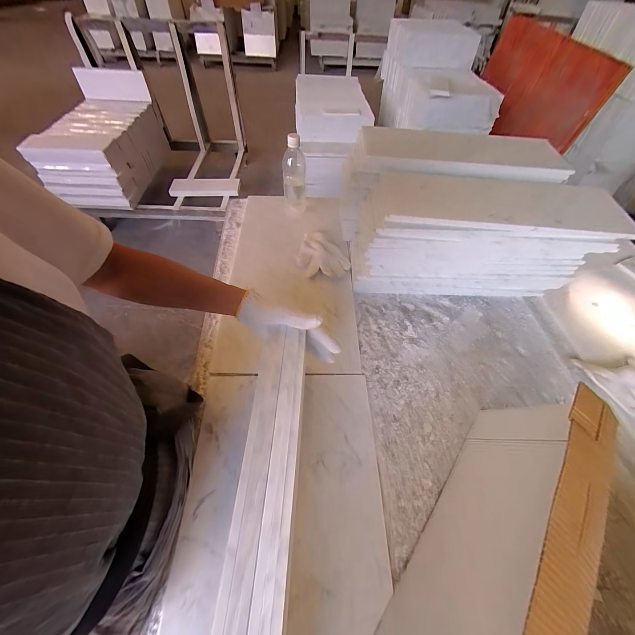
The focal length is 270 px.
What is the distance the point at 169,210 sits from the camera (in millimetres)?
1923

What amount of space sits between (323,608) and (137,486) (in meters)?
0.310

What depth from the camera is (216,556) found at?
386 millimetres

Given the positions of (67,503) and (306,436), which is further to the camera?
(306,436)

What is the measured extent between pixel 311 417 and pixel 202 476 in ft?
0.651

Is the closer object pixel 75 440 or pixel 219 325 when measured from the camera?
pixel 75 440

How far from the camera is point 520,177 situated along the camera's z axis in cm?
54.6

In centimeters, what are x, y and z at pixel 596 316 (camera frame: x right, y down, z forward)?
(65.7, -0.3, 64.0)

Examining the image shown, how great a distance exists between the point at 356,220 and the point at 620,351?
65.1 centimetres

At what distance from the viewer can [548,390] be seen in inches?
21.25

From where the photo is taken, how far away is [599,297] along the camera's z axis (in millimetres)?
676

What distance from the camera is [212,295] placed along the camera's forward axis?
41.9 centimetres

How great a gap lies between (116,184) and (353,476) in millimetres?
2151

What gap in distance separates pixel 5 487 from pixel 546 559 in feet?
1.336

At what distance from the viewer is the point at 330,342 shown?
432 millimetres

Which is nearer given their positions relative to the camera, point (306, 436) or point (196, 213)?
point (306, 436)

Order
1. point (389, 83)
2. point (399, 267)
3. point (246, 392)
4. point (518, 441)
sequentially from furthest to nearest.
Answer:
point (389, 83) → point (399, 267) → point (246, 392) → point (518, 441)

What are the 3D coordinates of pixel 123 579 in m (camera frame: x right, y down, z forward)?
(-0.203, 0.274, 0.285)

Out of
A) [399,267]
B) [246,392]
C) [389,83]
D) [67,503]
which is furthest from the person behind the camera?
[389,83]

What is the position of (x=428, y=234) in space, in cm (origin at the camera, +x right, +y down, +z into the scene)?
(20.6, -15.3, 50.2)

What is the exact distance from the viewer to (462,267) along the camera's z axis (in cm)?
57.1

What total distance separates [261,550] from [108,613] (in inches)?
6.85

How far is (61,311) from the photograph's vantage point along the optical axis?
0.649 ft
